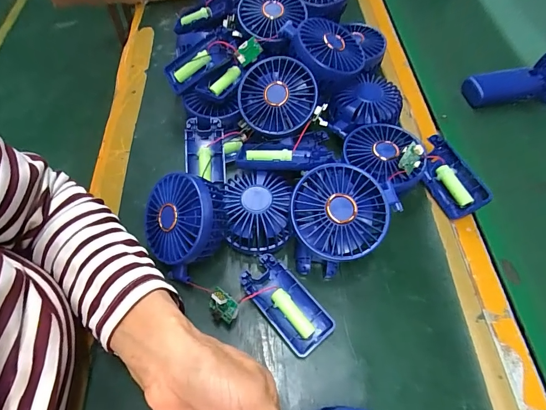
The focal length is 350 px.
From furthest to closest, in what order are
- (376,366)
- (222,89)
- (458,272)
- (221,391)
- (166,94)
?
1. (166,94)
2. (222,89)
3. (458,272)
4. (376,366)
5. (221,391)

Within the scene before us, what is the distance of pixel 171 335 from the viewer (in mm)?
220

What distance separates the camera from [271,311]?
325 millimetres

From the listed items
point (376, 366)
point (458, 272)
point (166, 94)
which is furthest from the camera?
point (166, 94)

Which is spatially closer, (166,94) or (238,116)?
(238,116)

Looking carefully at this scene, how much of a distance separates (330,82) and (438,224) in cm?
19.8

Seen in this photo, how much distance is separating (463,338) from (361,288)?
95mm

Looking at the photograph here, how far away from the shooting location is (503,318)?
1.111 ft

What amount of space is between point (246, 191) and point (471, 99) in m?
0.351

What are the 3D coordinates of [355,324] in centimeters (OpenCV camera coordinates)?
(7.6, 11.1, 33.4)

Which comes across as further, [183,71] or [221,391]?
[183,71]

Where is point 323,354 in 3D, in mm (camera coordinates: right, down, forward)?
(44, 133, 318)

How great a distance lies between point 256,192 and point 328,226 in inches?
3.29

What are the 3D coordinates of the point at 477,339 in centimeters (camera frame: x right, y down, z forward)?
(18.3, 12.1, 33.0)

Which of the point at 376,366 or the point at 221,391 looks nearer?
the point at 221,391

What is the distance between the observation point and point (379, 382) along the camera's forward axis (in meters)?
0.311

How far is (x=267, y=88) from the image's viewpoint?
381 millimetres

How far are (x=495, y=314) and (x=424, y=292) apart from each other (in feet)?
0.202

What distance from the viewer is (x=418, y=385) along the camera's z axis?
311 mm

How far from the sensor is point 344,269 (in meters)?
0.359

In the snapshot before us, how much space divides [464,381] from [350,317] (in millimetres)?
104

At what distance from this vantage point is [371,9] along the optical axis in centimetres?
71.3

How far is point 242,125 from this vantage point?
421 mm
